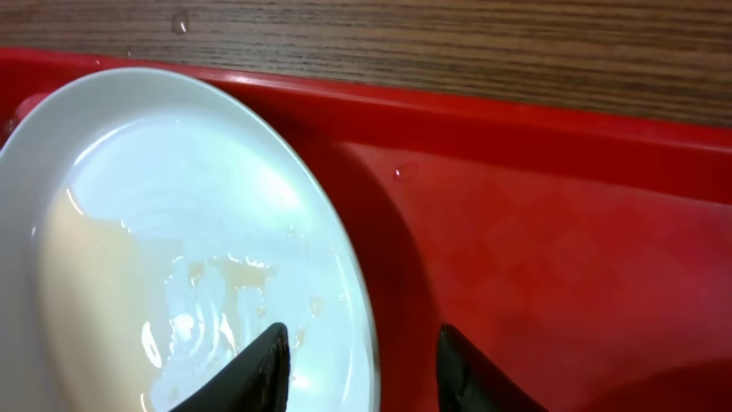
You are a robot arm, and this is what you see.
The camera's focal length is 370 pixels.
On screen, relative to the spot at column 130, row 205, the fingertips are lower.
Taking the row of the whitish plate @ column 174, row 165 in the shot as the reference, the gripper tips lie below it.
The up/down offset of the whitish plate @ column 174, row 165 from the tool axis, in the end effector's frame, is 1.1 in up.
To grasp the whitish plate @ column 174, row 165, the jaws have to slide left.
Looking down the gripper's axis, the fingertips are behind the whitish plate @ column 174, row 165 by 2.1 in.
